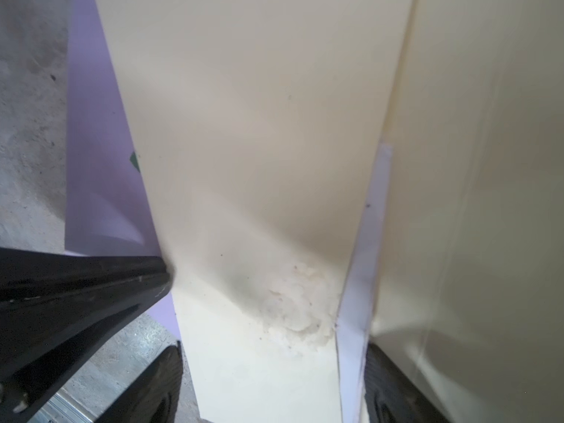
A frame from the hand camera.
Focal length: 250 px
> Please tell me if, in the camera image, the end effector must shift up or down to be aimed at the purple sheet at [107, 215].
up
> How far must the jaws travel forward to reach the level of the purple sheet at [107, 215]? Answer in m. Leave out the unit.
0.051
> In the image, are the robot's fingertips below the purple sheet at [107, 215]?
yes
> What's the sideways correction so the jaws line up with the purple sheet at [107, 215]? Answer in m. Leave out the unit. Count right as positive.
-0.078
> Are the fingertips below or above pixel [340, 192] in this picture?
below
